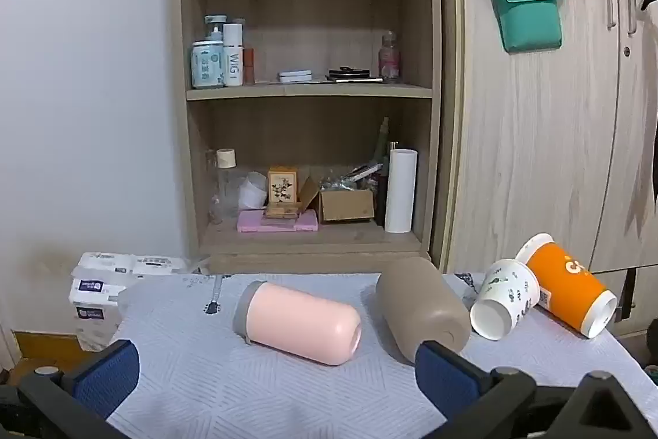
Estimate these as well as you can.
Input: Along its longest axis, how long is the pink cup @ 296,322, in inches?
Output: 4.8
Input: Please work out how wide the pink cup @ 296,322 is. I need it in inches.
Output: 2.4
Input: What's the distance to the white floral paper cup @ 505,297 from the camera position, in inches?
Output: 15.8
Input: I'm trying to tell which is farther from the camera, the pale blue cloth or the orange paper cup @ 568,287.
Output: orange paper cup
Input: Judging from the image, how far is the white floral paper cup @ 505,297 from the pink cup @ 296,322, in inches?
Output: 8.7
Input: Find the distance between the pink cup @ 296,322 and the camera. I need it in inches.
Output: 15.4
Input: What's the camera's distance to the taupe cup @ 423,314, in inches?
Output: 14.4
